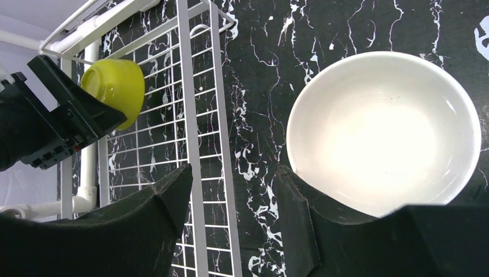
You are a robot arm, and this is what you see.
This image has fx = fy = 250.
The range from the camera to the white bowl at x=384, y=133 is 17.0 centimeters.
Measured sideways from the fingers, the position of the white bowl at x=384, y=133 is 10.4 centimeters to the right.
